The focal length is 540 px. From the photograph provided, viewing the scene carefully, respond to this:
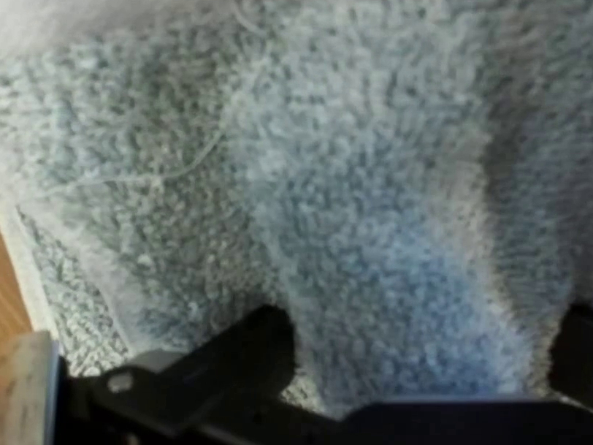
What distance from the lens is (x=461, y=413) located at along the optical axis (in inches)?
3.57

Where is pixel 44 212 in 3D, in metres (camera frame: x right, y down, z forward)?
(-0.059, -0.002, 0.128)

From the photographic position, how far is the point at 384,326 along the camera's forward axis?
13.3cm

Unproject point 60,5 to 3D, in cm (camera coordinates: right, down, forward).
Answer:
(-4.8, -4.4, 11.1)

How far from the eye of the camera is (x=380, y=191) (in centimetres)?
11.9

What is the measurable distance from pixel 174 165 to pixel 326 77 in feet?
0.13

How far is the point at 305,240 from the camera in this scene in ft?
0.42

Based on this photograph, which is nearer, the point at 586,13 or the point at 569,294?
the point at 586,13

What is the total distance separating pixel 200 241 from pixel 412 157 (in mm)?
55

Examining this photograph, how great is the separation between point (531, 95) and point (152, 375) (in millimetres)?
96

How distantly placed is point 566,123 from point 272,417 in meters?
0.09

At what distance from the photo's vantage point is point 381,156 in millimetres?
115

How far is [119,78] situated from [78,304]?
0.06 m

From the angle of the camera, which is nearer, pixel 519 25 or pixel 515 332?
pixel 519 25

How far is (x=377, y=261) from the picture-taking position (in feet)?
0.41

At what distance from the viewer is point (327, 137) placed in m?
0.12

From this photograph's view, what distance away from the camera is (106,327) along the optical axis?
0.14m

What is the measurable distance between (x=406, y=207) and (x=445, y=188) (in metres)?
0.01

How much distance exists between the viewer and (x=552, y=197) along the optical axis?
124 millimetres

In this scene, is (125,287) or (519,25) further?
(125,287)

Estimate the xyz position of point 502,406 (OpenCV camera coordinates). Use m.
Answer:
(0.036, 0.032, 0.092)
